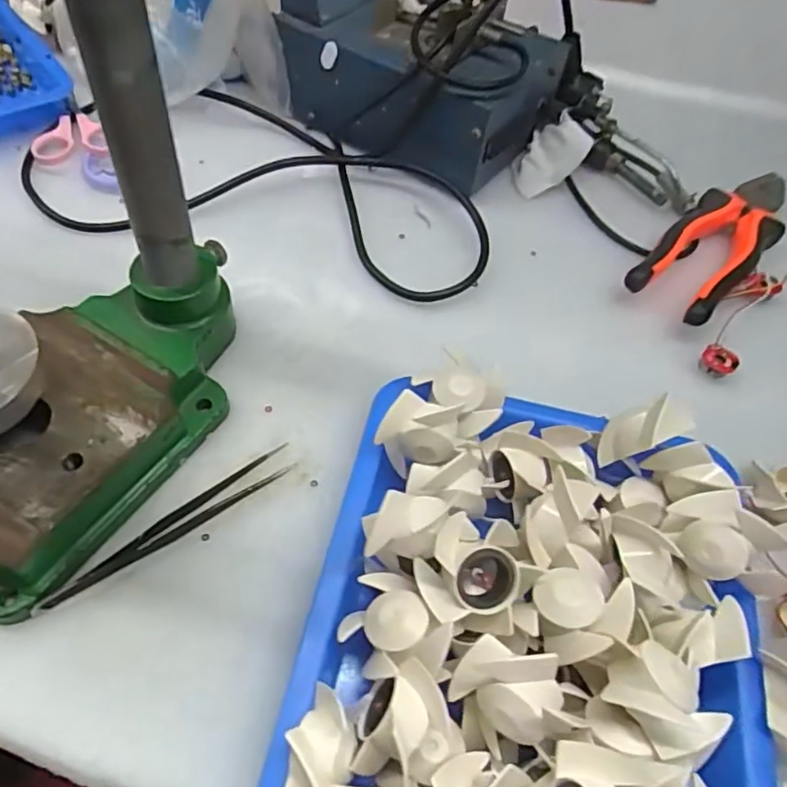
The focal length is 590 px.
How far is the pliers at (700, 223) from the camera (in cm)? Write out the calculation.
Edge pixels: (626, 288), (783, 179)
Real size across the line of sight ≈ 12.4 cm
Apparent size = √((783 − 626)² + (288 − 179)²) = 191 px
Distance from the camera = focal length × real size ÷ apparent size = 590 × 12.4 ÷ 191 = 38.3 cm
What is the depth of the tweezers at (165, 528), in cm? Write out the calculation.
Edge pixels: (49, 610), (288, 464)
Real size across the line of sight ≈ 13.2 cm
Apparent size = √((288 − 49)² + (610 − 464)²) = 280 px
Distance from the camera = focal length × real size ÷ apparent size = 590 × 13.2 ÷ 280 = 27.8 cm
